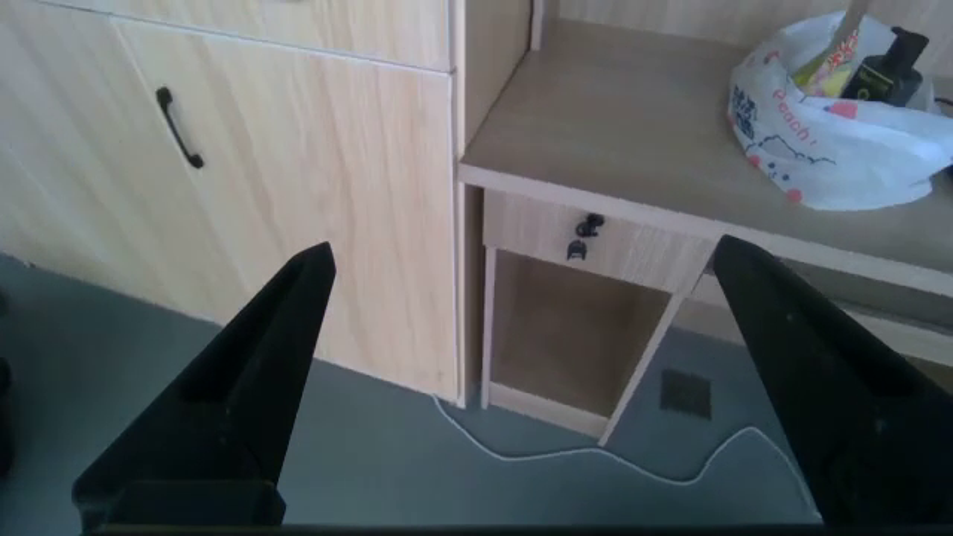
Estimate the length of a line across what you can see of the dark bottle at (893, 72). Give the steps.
Physical size: about 6.0 cm
Edges: (868, 57), (917, 88)
Size in pixels = sqrt((917 - 868)^2 + (88 - 57)^2) = 58 px
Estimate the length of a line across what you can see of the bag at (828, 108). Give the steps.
Physical size: about 25.2 cm
Edges: (761, 45), (921, 197)
Size in pixels = sqrt((921 - 761)^2 + (197 - 45)^2) = 221 px
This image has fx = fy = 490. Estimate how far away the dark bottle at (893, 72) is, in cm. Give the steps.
Distance = focal length * physical size / size in pixels = 490 * 6.0 / 58 = 50.7 cm
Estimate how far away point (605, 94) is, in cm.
65.1
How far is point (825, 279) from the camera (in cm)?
56.2
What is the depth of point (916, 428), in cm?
7.3
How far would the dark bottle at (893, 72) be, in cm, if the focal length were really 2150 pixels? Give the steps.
Distance = focal length * physical size / size in pixels = 2150 * 6.0 / 58 = 222.4 cm
